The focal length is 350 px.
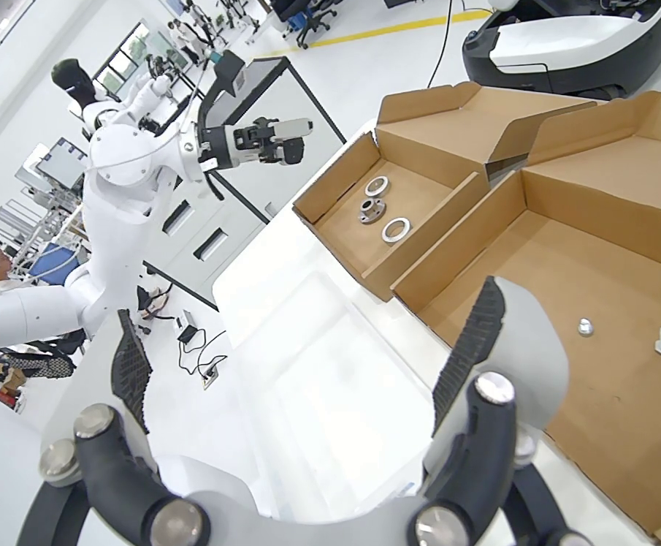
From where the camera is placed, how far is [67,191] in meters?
4.744

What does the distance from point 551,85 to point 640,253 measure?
49.81 inches

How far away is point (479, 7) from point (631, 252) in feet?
9.391

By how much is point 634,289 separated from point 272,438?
1.580ft

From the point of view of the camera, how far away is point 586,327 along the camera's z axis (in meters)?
0.344

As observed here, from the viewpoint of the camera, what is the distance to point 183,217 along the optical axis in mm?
986

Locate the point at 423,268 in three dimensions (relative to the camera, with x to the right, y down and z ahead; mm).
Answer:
(112, -4, 446)

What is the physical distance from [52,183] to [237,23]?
3.459m

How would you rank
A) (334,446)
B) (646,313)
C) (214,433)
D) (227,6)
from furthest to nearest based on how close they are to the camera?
(227,6) → (214,433) → (334,446) → (646,313)

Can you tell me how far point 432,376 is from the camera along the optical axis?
417 millimetres

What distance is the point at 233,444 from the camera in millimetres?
1563

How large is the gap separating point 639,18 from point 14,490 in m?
1.986

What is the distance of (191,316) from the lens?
8.278 feet

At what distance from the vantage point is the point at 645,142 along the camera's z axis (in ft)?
1.505

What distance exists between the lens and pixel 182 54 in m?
4.906

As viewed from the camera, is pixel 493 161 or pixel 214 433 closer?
pixel 493 161

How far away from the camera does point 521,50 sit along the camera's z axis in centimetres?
133.9

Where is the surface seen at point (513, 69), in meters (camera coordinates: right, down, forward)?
(0.704, -0.788, 1.382)

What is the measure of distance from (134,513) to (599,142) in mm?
596

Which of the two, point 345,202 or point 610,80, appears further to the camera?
point 610,80

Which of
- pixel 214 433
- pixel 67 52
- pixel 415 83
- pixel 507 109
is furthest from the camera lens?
pixel 67 52

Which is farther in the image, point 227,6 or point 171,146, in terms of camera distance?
point 227,6

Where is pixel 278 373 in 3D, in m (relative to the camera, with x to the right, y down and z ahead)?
(-0.092, 0.168, 0.572)
